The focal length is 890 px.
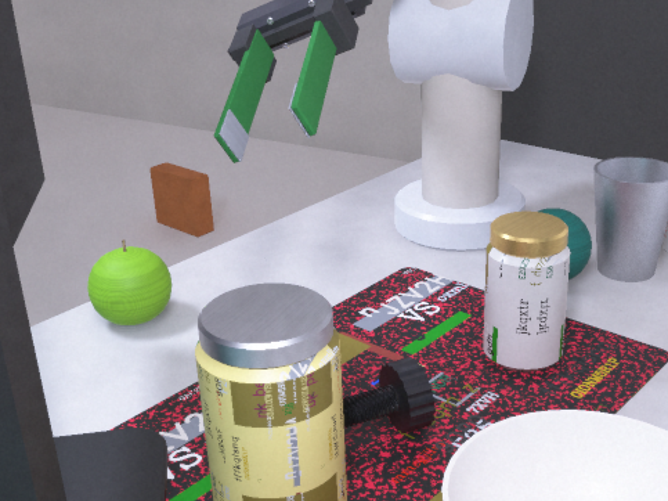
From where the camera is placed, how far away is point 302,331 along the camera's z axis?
0.452m

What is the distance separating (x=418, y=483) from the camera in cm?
54.8

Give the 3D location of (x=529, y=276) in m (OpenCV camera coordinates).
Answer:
(0.137, 0.018, 0.619)

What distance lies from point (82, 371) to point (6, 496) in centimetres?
24.7

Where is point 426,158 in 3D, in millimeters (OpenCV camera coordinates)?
(91, -90, 871)

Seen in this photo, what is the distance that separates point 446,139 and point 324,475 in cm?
44.0

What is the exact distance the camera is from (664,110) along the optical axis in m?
1.015

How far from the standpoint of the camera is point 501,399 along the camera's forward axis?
0.627m

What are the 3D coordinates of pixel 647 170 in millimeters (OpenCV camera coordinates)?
(283, -72, 795)

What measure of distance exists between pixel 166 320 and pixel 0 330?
0.346 meters

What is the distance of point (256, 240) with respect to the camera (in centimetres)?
90.8

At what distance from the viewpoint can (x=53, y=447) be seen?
0.497 metres

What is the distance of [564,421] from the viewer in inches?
20.59

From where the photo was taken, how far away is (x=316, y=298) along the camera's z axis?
19.08 inches

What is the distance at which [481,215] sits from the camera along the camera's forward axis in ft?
2.793
